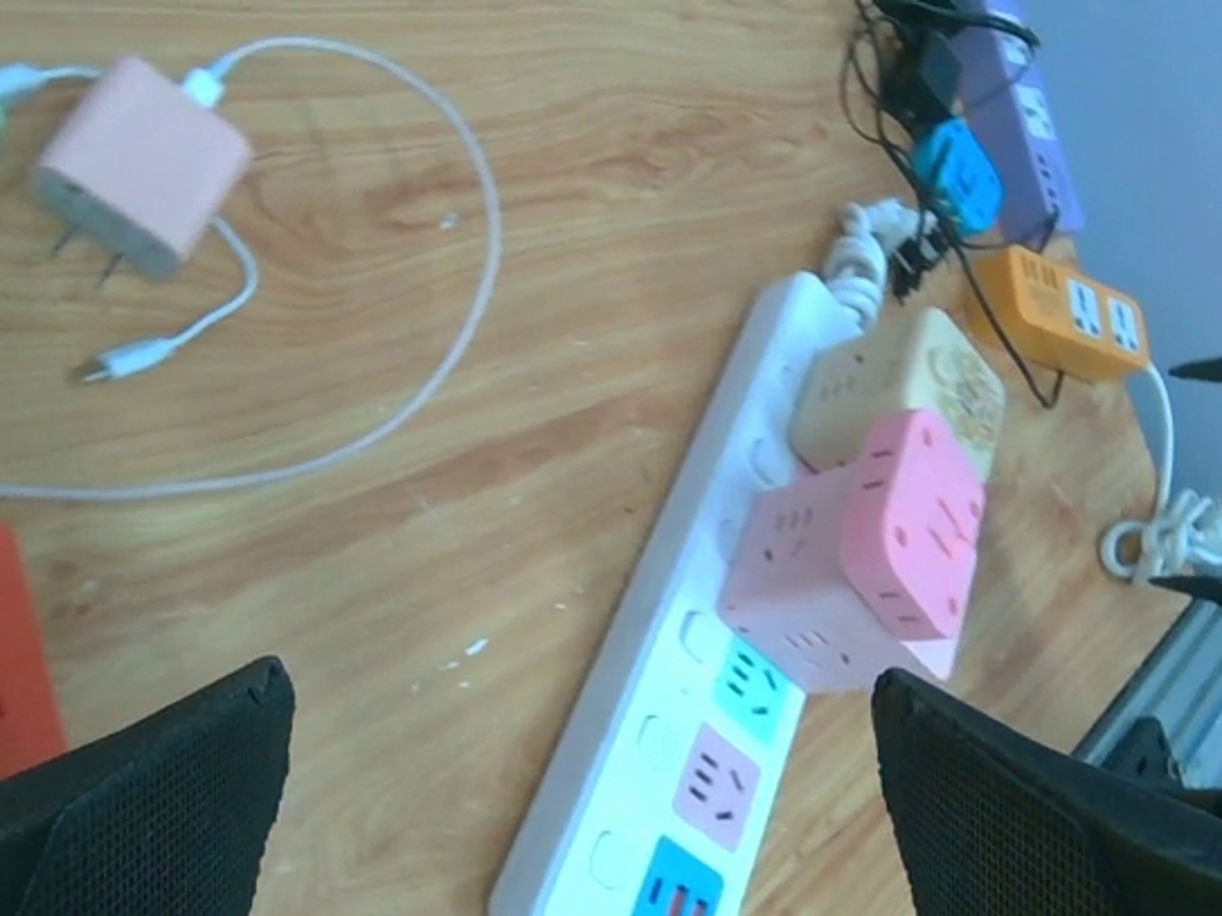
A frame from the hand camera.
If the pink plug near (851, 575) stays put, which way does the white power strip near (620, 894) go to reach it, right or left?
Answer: Right.
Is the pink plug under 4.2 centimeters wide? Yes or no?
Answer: No.
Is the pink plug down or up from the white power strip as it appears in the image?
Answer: Up.
